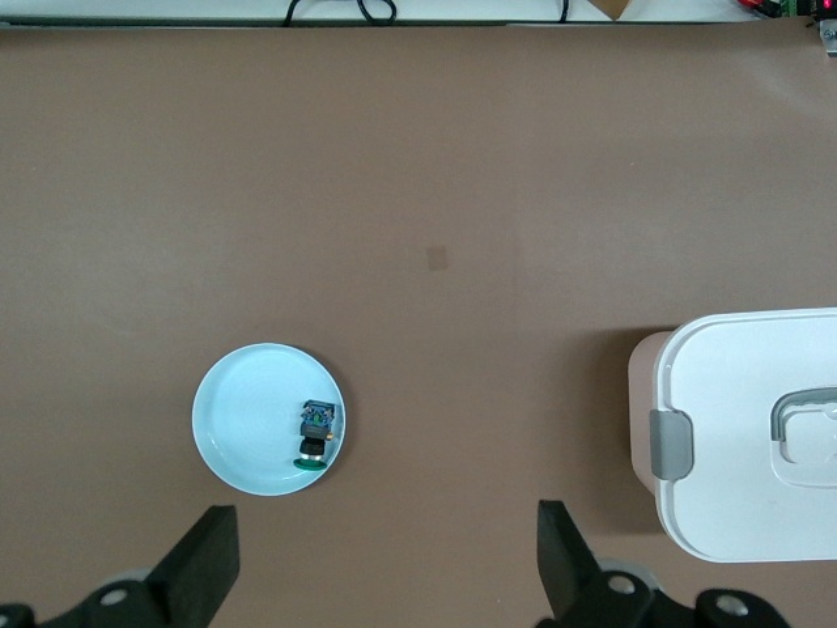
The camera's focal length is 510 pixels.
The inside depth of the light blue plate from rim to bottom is 1.5 cm.
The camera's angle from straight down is 1 deg.
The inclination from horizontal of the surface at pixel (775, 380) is 1 deg.
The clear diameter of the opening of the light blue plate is 17.4 cm.
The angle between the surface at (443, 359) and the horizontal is 0 deg.
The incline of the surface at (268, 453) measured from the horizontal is 0 deg.
